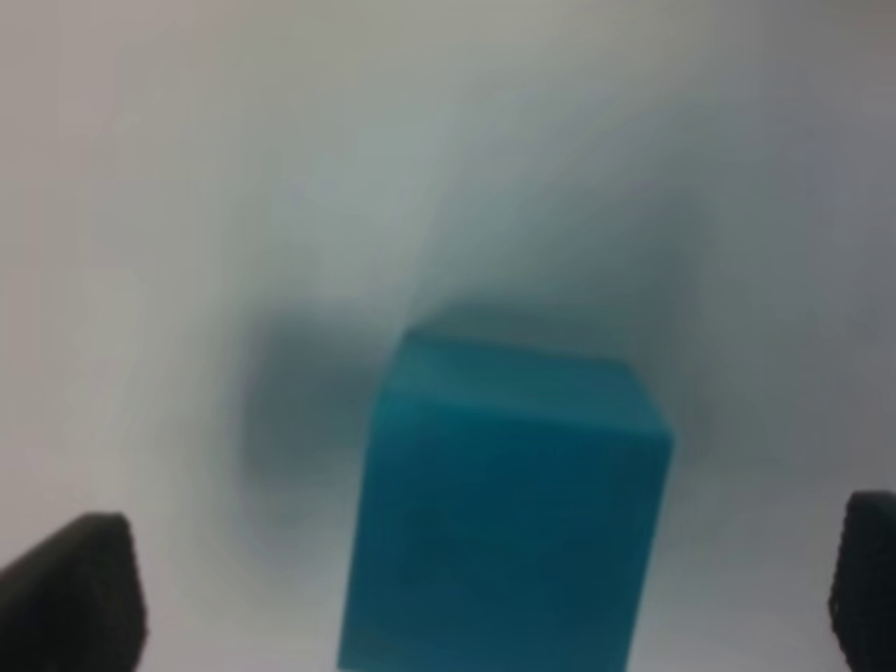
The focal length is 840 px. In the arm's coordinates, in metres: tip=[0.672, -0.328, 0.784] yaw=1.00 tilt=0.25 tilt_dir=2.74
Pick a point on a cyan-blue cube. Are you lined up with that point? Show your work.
Cyan-blue cube: pixel (504, 506)
Going straight down, the gripper lands at: (478, 557)
Offset right in the image ≈ 0.003 m
Offset up in the image ≈ 0.010 m
Image right, in the arm's axes = (cos(yaw), sin(yaw)) = (cos(1.00), sin(1.00)) = (0.540, 0.841)
Image up, in the arm's axes = (-sin(yaw), cos(yaw)) = (-0.841, 0.540)
Move = offset right * image right + offset up * image up = 0.003 * (0.540, 0.841) + 0.010 * (-0.841, 0.540) = (-0.007, 0.008) m
Target = tip + move = (0.672, -0.328) + (-0.007, 0.008) = (0.665, -0.320) m
Distance to move = sqrt((-0.007)^2 + 0.008^2) = 0.011 m
Lined up (within 0.02 m)? 0.011 < 0.02, so yes
